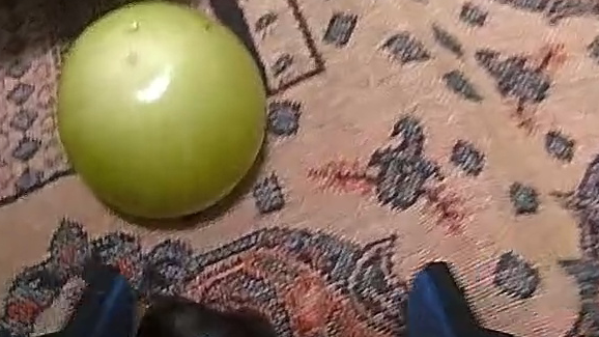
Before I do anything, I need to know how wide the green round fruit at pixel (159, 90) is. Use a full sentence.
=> From the image, the width of the green round fruit at pixel (159, 90) is estimated at 4.6 centimeters.
